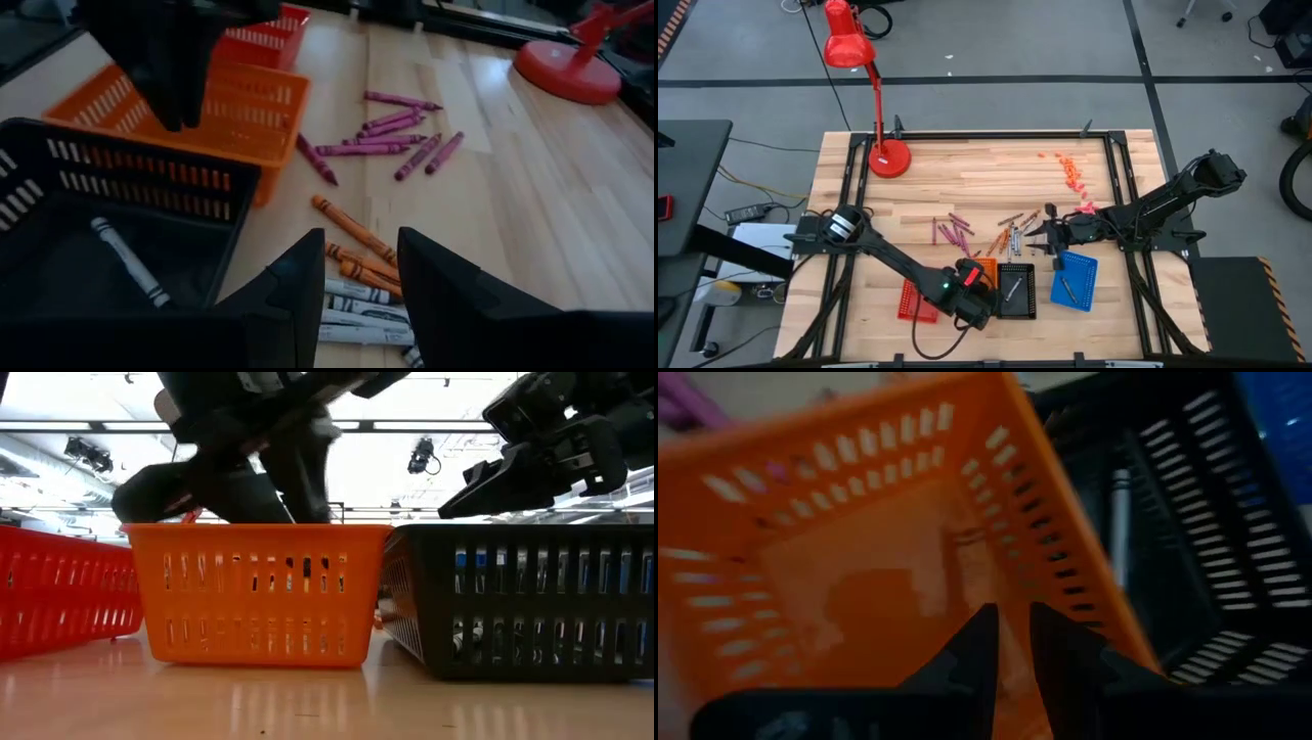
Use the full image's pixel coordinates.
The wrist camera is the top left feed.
Along the gripper's pointing direction, how far is the fingertip plane from the black tray at (62, 221)?
[A] 9 cm
[B] 18 cm
A
I'm aiming for the black tray at (62, 221): left or right from here?
[A] right
[B] left
B
Sideways distance, fingertips to the crayons at (383, 138)?
[A] left: 4 cm
[B] right: 4 cm
B
How far forward must the end effector still travel before its fingertips draw level with the crayons at (383, 138)?
[A] 11 cm
[B] 3 cm
[C] 6 cm
[D] 22 cm
D
